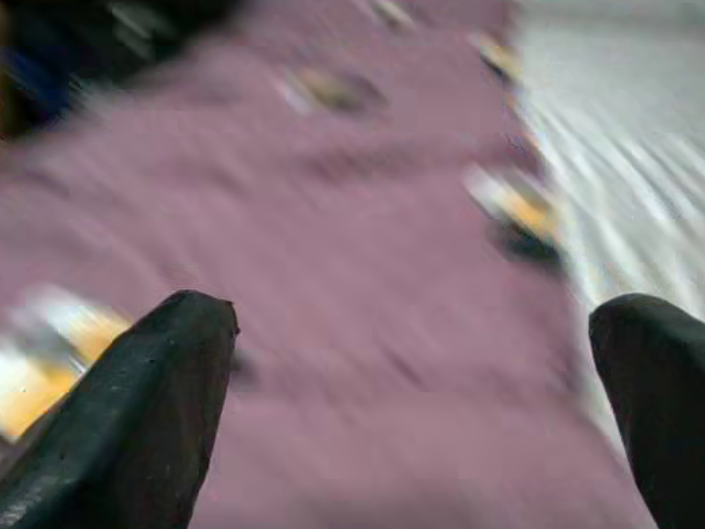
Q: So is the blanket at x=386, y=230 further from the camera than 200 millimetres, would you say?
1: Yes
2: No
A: 1
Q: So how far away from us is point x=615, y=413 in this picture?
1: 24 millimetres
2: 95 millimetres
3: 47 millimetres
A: 2
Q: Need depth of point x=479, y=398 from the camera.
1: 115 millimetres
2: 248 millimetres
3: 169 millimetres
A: 2
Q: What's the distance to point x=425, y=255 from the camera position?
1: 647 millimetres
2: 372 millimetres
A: 2
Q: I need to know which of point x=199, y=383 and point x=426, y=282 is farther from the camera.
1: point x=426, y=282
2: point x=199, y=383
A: 1
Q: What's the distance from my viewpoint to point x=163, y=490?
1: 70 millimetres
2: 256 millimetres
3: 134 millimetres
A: 1
